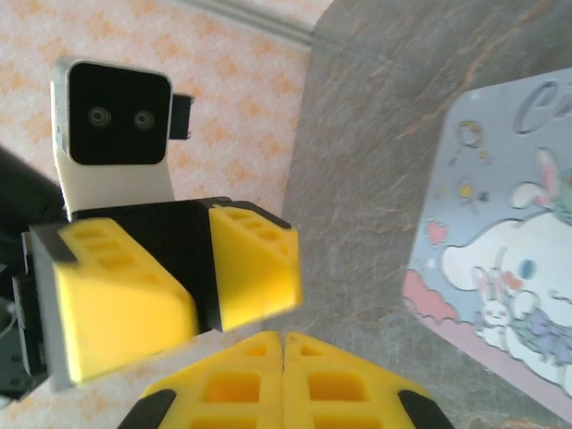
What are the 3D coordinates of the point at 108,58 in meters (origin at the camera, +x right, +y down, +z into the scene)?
(-0.339, -0.298, 0.685)

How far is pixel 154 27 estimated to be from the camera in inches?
27.94

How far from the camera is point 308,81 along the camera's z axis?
71.2cm

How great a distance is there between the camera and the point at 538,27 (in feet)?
0.81

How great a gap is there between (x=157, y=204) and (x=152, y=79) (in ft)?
0.18

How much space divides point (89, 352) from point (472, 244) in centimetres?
16.4

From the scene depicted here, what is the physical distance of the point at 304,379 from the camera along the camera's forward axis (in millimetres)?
68

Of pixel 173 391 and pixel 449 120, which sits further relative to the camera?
pixel 449 120

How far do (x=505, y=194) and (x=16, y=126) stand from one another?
2.514 feet

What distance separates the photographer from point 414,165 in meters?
0.35

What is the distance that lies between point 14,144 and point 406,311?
703 millimetres

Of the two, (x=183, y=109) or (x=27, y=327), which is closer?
(x=27, y=327)

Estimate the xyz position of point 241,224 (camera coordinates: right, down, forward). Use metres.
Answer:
(-0.019, 0.004, 0.151)

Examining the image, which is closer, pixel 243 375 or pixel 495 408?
pixel 243 375

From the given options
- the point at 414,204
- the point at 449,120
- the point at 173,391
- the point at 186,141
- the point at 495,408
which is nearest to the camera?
the point at 173,391

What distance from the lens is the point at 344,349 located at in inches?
15.94

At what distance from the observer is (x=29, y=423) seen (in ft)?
1.86

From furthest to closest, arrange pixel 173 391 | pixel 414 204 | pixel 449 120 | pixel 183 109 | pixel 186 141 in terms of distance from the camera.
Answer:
pixel 186 141, pixel 414 204, pixel 449 120, pixel 183 109, pixel 173 391

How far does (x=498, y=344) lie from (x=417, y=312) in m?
0.05

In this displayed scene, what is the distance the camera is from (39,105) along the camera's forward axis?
65.0 centimetres

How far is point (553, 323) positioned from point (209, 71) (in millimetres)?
743

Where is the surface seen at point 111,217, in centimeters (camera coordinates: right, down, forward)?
(-7.4, 0.1, 15.3)

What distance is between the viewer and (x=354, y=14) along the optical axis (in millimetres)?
557
